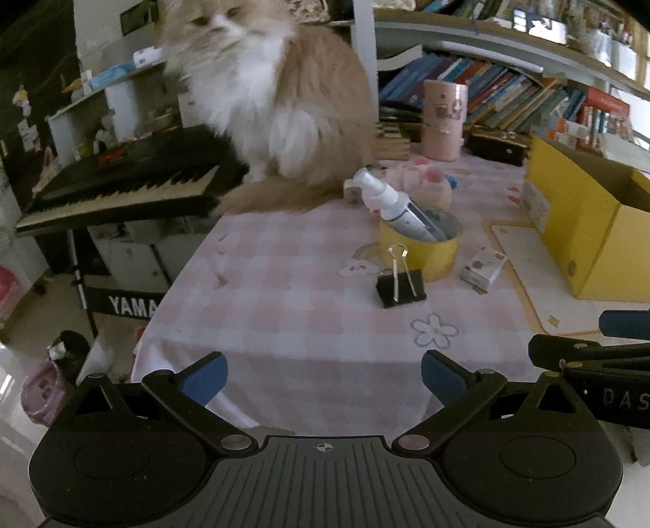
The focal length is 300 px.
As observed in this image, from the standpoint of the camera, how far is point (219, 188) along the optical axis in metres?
0.467

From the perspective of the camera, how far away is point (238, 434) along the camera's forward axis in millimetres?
62

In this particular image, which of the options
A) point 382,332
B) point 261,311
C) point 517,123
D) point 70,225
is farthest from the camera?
point 517,123

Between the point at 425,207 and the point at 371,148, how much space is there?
172mm

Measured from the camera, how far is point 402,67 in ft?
1.975

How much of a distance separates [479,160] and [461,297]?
1.417 ft

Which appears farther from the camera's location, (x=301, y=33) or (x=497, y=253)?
(x=301, y=33)

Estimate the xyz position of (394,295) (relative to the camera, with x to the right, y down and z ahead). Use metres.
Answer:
(0.057, 0.013, 0.258)

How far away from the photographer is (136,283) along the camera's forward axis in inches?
45.53

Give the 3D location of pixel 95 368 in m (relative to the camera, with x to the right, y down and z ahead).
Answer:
(-0.905, 0.342, 0.896)

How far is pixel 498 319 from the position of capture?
9.38 inches

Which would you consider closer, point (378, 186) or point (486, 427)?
point (486, 427)

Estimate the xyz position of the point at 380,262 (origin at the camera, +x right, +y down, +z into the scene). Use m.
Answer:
(0.054, -0.018, 0.308)

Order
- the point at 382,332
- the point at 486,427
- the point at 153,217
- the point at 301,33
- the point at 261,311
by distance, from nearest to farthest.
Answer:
the point at 486,427, the point at 382,332, the point at 261,311, the point at 301,33, the point at 153,217

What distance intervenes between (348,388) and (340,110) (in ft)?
1.103

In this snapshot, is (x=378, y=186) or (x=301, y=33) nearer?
(x=378, y=186)

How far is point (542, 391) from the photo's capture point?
68 millimetres

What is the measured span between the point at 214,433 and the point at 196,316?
228 millimetres

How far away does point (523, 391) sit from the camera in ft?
0.243

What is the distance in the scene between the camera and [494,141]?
52.4cm

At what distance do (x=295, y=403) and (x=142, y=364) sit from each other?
0.166 meters

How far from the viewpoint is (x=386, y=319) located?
0.825ft

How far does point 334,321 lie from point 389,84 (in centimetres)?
65.8
